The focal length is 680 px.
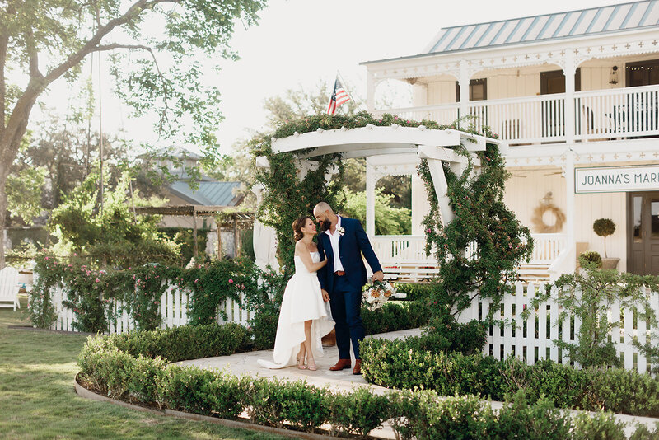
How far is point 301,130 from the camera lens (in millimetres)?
9188

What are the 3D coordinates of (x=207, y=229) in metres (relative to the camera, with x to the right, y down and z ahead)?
(-6.19, 0.48, 34.56)

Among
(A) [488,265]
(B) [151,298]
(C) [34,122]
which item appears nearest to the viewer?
(A) [488,265]

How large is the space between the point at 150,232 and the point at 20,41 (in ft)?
24.7

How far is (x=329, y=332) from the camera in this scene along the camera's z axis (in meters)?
9.71

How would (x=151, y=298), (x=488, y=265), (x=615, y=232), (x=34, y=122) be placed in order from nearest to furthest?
(x=488, y=265) → (x=151, y=298) → (x=615, y=232) → (x=34, y=122)

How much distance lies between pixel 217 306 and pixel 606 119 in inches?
456

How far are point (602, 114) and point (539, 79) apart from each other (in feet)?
12.9

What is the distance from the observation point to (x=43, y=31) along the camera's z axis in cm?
1927

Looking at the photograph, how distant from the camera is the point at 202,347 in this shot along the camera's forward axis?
8.98 meters

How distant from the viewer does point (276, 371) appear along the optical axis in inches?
322

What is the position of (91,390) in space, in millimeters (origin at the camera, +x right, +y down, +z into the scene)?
(-2514, 1802, 7203)

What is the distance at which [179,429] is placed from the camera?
5836mm

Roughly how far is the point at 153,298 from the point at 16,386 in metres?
3.97

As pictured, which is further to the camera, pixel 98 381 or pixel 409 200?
pixel 409 200

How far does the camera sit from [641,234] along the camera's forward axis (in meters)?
18.9

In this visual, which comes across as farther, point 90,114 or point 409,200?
point 409,200

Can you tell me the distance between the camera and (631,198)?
62.1 feet

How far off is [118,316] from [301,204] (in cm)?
432

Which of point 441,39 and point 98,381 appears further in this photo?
point 441,39

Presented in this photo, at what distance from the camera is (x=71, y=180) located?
43.5 metres

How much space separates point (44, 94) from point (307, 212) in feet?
54.7

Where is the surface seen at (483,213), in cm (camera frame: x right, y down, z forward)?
(184, -7, 816)
